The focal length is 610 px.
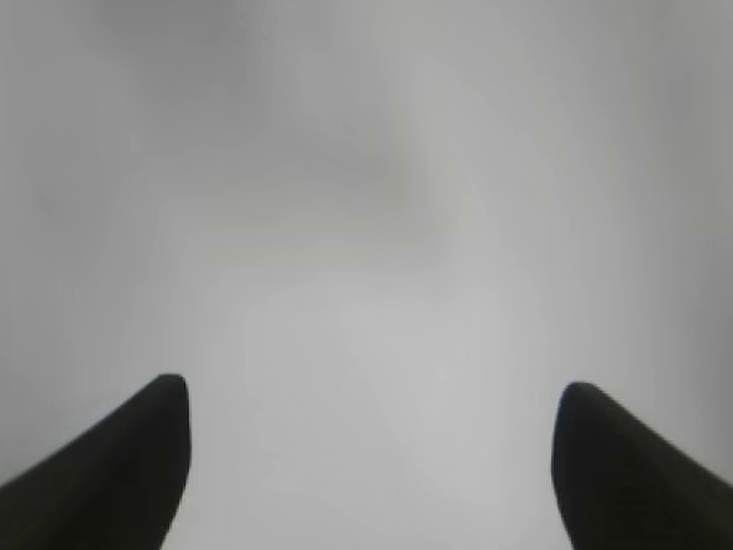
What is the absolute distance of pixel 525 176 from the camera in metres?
0.27

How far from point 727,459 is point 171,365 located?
0.26 meters

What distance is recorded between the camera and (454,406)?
0.924 feet

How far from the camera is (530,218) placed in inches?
10.60

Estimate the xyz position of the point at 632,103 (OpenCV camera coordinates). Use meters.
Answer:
(0.116, -0.075, 0.264)

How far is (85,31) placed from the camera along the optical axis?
0.25 meters

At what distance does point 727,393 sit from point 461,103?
18.3 centimetres

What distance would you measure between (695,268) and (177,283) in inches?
9.09

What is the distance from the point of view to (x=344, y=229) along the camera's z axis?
26.5cm

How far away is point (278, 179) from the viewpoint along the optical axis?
26.0 cm

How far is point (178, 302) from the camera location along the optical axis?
26.6 cm

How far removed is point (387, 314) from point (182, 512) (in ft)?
0.42

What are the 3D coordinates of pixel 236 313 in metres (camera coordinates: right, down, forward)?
(-0.057, 0.017, 0.269)

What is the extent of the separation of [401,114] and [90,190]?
0.14 metres

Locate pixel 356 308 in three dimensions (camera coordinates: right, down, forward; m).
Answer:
(-0.004, 0.015, 0.271)

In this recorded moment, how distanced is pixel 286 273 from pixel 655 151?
0.17 metres

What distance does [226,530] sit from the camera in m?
0.29

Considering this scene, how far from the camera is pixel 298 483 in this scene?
11.18 inches
